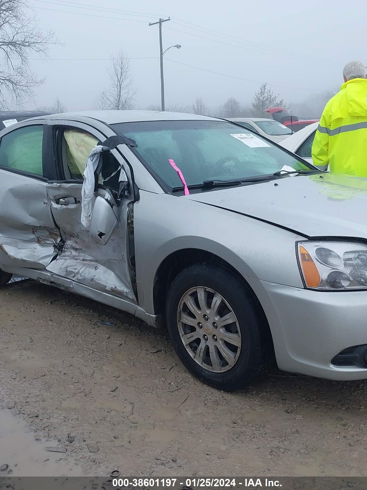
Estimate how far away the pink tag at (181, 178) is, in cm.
336.5
